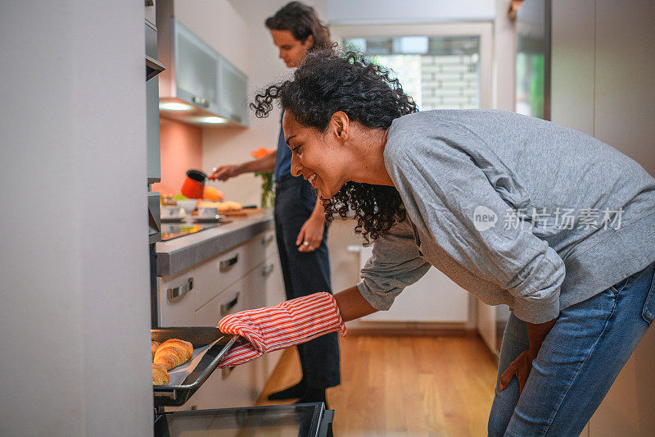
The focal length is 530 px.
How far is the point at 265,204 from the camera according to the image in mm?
3230

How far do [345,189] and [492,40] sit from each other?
2.75 m

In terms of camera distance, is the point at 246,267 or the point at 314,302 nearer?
the point at 314,302

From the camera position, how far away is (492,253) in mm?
772

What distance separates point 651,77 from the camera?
1.22 meters

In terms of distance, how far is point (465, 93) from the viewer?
355 cm

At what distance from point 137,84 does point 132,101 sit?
0.03 metres

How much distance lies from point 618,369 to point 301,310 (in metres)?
0.59

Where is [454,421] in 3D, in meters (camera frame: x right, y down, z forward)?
(0.51, 0.81, 2.13)

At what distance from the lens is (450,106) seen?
3602mm

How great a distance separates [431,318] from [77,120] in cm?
301

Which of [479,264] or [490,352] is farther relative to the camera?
[490,352]

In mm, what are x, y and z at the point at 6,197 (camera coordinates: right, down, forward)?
(-332, -22, 552)

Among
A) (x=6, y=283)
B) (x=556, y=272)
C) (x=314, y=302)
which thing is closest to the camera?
(x=6, y=283)

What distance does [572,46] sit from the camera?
1.76 meters

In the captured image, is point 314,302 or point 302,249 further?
point 302,249

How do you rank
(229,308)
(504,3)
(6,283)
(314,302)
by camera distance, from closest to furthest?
(6,283) < (314,302) < (229,308) < (504,3)

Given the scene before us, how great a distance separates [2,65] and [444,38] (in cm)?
335

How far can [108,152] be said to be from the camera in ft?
2.03

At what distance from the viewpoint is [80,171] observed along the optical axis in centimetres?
56

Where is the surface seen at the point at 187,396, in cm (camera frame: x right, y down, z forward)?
(-20, 25, 76)

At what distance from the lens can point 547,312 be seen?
86 centimetres

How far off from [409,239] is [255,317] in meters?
0.37
